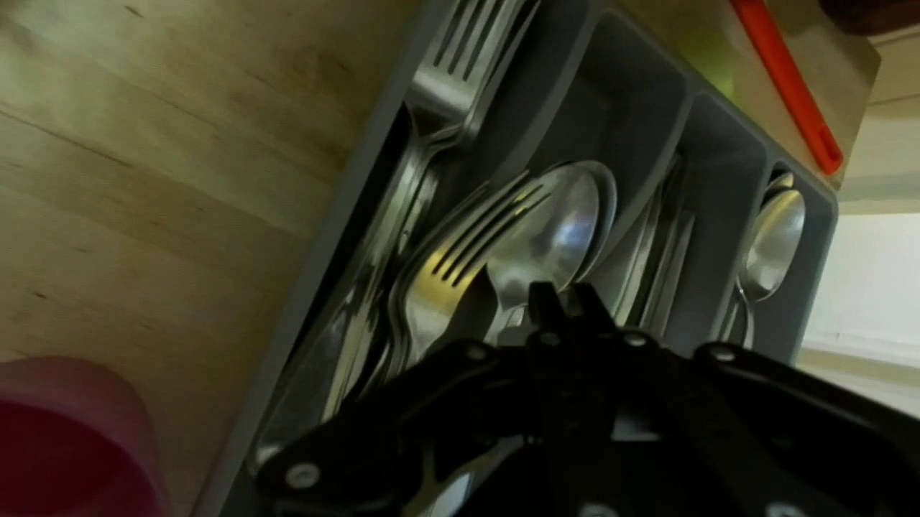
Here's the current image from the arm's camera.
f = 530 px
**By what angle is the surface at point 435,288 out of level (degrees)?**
11

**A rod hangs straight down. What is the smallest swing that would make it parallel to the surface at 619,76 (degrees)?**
11

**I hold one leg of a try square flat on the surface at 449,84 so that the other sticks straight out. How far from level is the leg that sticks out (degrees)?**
82

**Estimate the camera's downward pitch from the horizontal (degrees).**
63

